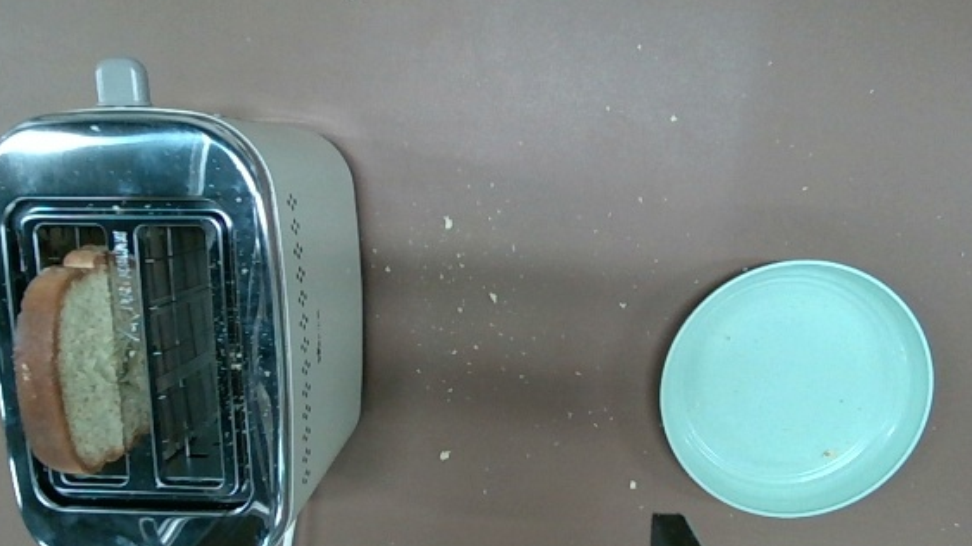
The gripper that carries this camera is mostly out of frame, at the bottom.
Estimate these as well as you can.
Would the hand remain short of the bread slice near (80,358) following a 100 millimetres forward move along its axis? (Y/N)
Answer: Y.
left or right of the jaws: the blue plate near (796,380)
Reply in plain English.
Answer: The side of the gripper that the blue plate near (796,380) is on is the right.
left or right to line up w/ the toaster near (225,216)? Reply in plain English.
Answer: For alignment with the toaster near (225,216), the direction of travel is left.
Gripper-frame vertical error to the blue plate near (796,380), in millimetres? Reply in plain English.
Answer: For the arm to point straight at the blue plate near (796,380), its up/down shift in the gripper frame is 48 millimetres down.
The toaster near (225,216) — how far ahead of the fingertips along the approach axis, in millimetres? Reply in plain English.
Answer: Along the gripper's pointing direction, the toaster near (225,216) lies ahead of the fingertips by 167 millimetres.
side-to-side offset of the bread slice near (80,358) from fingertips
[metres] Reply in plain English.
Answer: Measured sideways from the fingers, the position of the bread slice near (80,358) is 0.184 metres to the left.
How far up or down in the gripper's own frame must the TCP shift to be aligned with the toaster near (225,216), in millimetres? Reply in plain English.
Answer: For the arm to point straight at the toaster near (225,216), its up/down shift in the end effector's frame is 76 millimetres up.
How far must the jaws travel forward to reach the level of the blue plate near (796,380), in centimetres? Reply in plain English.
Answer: The along-axis distance from the fingertips to the blue plate near (796,380) works out to 33.9 centimetres.
